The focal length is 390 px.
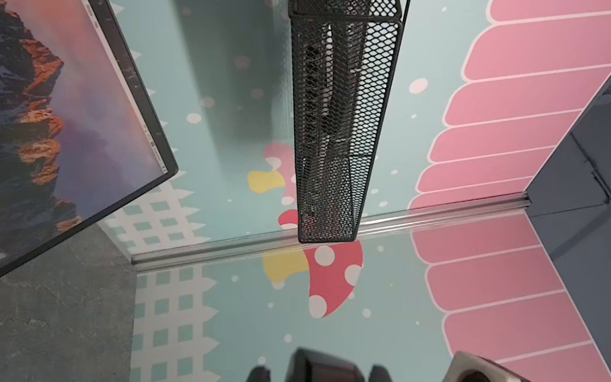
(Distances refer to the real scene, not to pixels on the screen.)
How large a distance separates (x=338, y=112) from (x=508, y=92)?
1.545 ft

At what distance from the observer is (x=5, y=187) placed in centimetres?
33.1

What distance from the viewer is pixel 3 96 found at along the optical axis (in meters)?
0.28

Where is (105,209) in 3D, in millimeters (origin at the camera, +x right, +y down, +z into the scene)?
(-211, 16, 422)

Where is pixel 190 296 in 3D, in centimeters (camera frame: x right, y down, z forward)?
(-24.7, 21.0, 86.9)

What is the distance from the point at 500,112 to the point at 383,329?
1.543ft

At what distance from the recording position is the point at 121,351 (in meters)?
0.72

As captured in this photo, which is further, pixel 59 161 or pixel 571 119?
pixel 571 119

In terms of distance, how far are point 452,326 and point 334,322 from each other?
0.820 feet

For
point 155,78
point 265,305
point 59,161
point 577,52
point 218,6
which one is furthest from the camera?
point 265,305

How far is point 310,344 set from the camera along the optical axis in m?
0.82

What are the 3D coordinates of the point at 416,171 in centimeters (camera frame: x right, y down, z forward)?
(23.9, -4.1, 83.4)

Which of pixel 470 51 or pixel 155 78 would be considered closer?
pixel 155 78

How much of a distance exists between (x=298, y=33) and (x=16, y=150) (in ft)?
0.78

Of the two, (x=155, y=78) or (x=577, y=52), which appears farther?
(x=577, y=52)

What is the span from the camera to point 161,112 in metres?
0.56

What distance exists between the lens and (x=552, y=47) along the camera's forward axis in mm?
610

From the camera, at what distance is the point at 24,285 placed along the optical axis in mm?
461

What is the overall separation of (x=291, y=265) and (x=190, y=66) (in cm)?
52.2

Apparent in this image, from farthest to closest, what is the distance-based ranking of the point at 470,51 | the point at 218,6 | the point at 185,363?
the point at 185,363 > the point at 470,51 > the point at 218,6

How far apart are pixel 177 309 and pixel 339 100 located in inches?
26.25

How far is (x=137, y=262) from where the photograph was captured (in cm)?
87.5

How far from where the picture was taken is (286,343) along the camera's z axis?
32.43 inches
